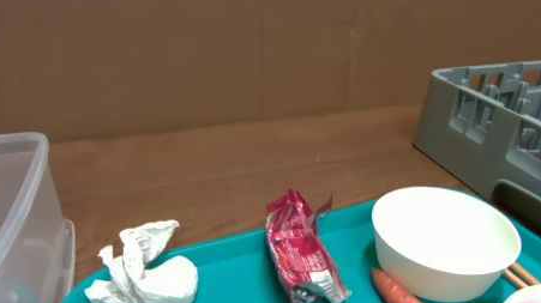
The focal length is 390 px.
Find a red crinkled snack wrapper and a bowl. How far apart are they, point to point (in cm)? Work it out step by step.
Red crinkled snack wrapper: at (305, 283), depth ~ 29.2 cm
Bowl: at (449, 242), depth ~ 35.5 cm
Gap across the image ~ 13.6 cm
Depth gap = 35.5 - 29.2 = 6.3 cm
Distance = sqrt(gap across the image**2 + depth gap**2) = sqrt(13.6**2 + 6.3**2) = 15.0 cm
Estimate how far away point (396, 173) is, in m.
0.501
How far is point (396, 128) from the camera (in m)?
0.616
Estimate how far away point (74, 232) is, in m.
0.376
